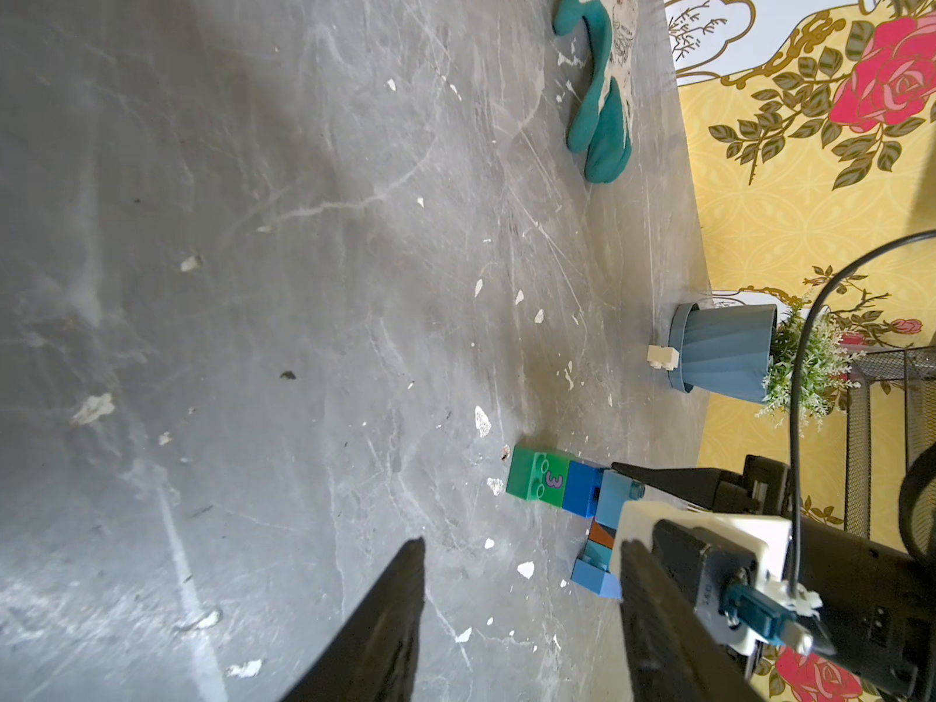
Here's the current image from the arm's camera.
The distance from the camera to the green brick at pixel (539, 480) is 28 cm.
Along the tool axis, the white brick at pixel (663, 358) sits beyond the tool tip by 37 cm.
Compared with the jaws, the white brick at pixel (663, 358) is off to the right.
